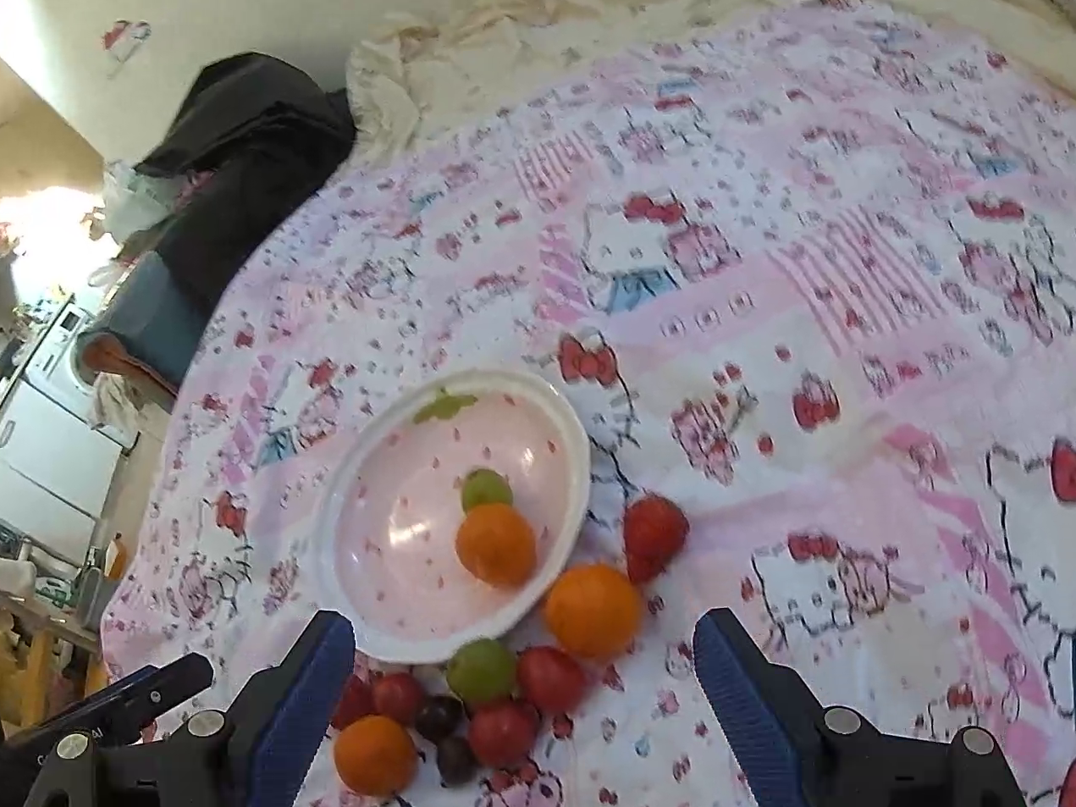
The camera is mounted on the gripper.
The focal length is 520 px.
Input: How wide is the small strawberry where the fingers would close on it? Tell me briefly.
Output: Maybe 3.5 cm.
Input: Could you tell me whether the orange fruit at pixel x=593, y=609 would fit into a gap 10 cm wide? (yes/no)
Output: Yes
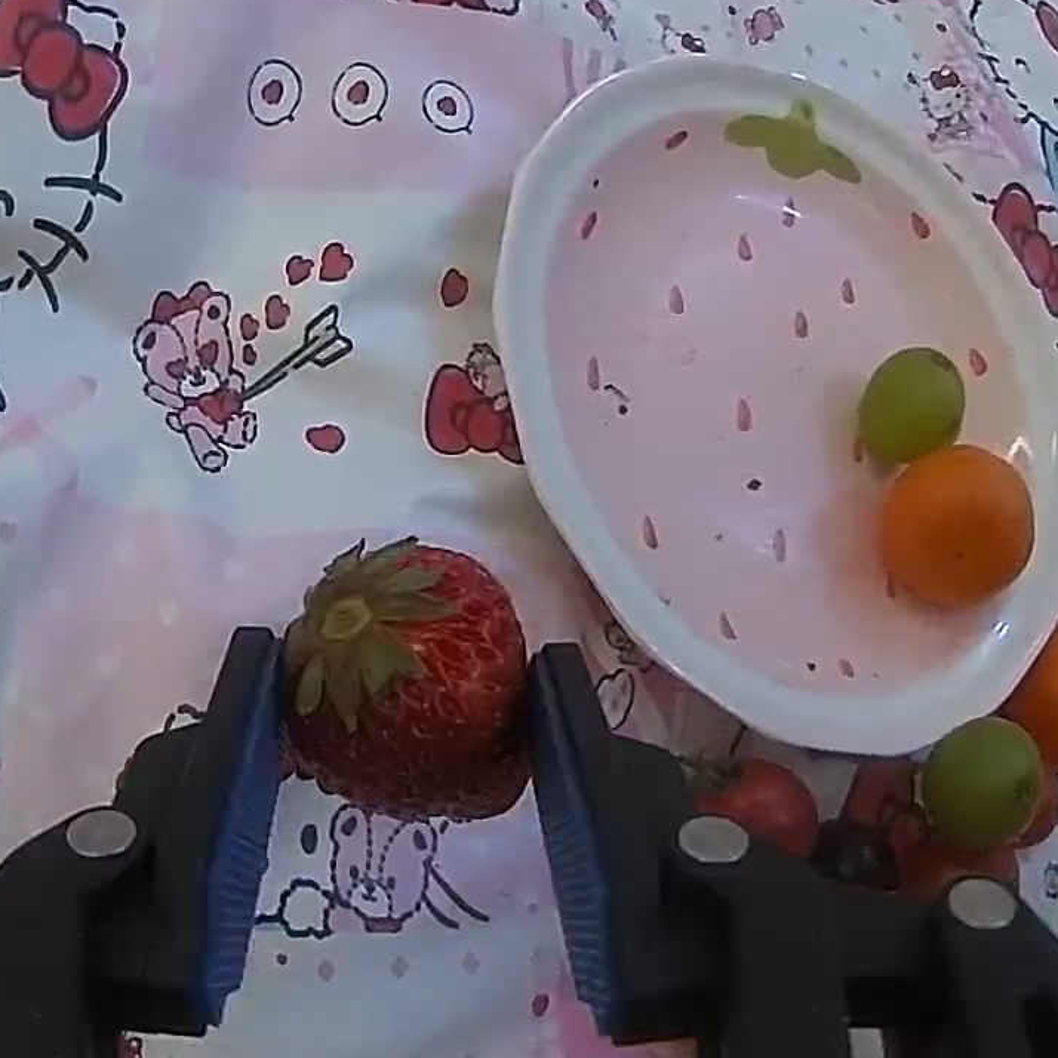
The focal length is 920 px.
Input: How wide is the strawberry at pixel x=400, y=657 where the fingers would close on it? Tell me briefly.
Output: Maybe 2.9 cm.
